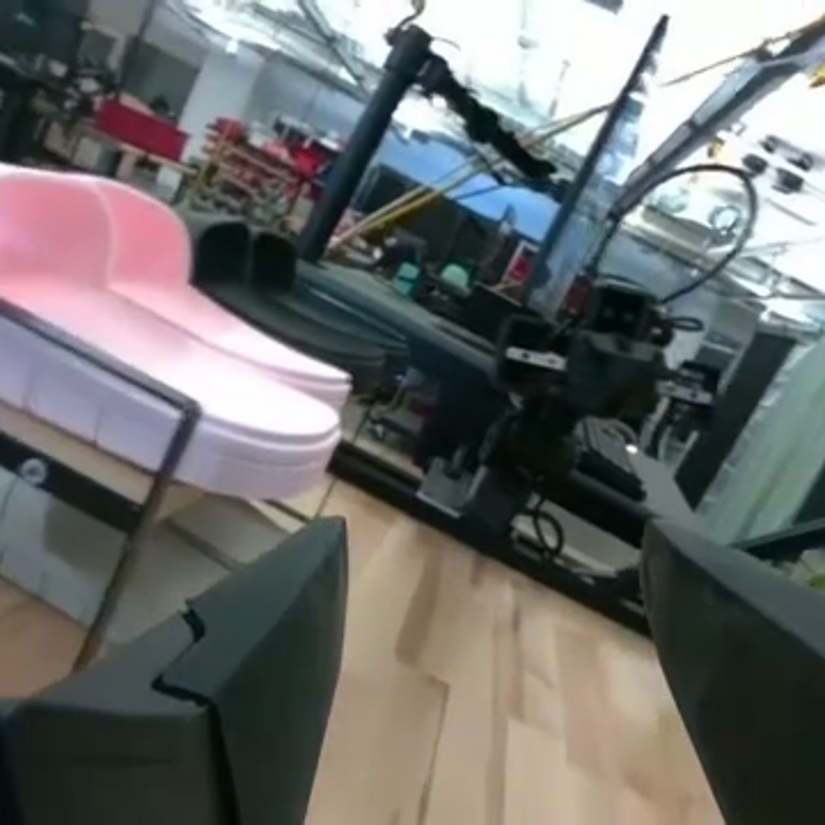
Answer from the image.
Input: Does reaching the pink slide at pixel 35,273 mean moving the hand left or right?
Output: Left.
Input: What is the projected distance from the fingertips to the pink slide at pixel 35,273 along the approach direction in inches?
Output: Roughly 7.9 inches.
Input: Measure how far the pink slide at pixel 35,273 sits above or below the gripper's centerline in the wrist view. Report lengths in inches.
Output: 0.4 inches up.
